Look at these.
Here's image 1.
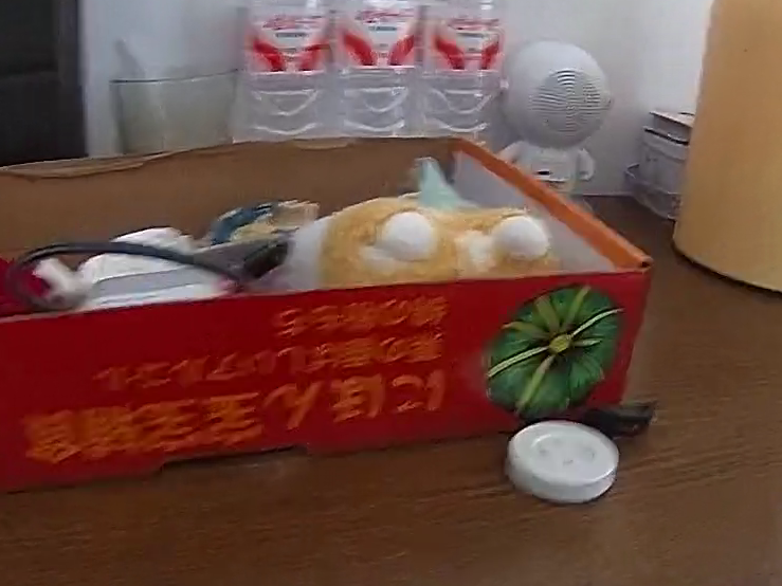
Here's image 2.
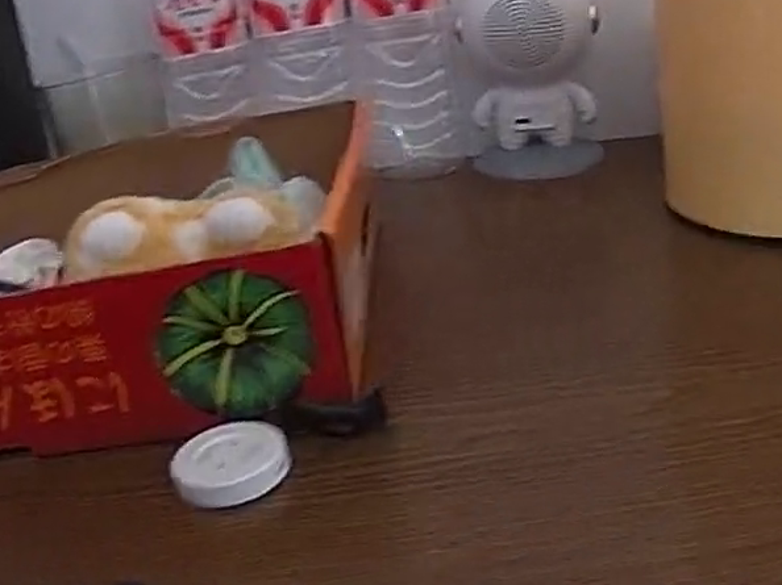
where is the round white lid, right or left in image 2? left
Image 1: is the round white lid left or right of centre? right
